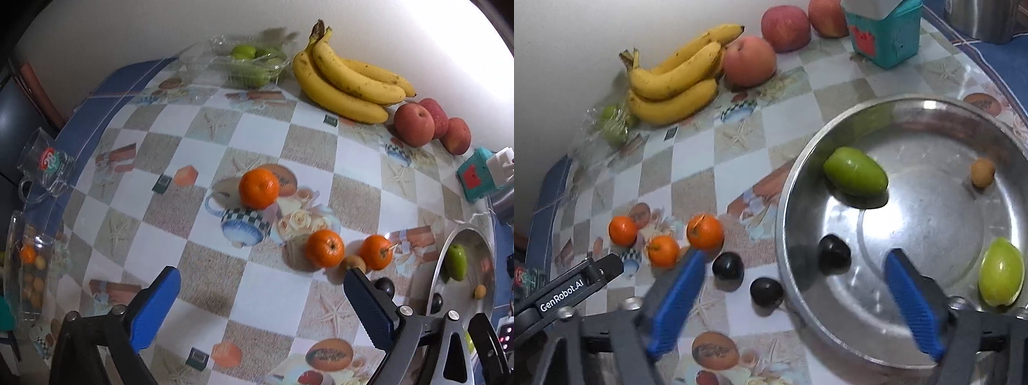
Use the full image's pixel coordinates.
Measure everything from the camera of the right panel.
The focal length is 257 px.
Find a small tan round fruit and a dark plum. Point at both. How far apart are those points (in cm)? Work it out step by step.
Small tan round fruit: at (983, 172), depth ~ 17.9 cm
Dark plum: at (834, 254), depth ~ 18.9 cm
Offset in the image plane ~ 14.8 cm
Depth offset = 18.9 - 17.9 = 1.0 cm
Distance = sqrt(offset in the image plane**2 + depth offset**2) = sqrt(14.8**2 + 1.0**2) = 14.8 cm
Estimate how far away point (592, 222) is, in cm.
32.9
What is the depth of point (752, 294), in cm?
19.8
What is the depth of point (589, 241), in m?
0.315
